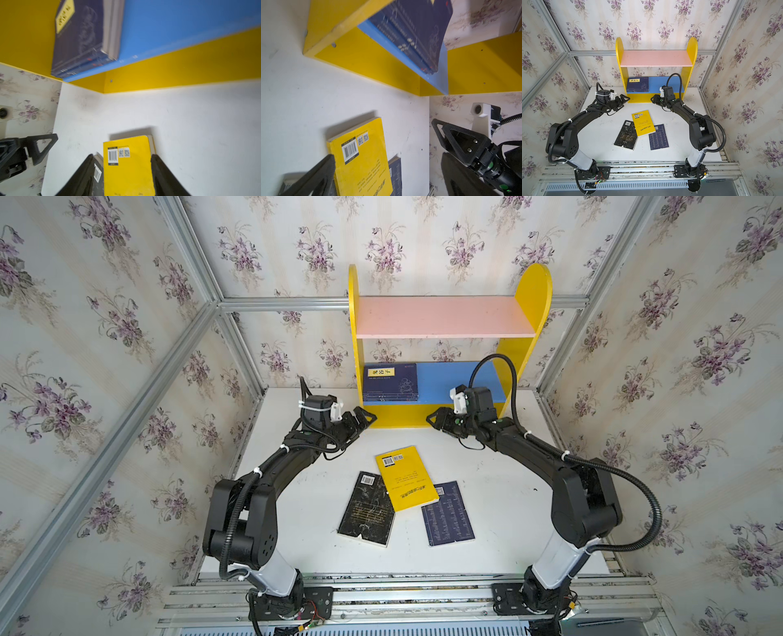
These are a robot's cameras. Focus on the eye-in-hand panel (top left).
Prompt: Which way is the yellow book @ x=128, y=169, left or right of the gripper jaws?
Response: right

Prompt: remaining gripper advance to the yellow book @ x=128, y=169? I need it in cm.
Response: 8.9 centimeters

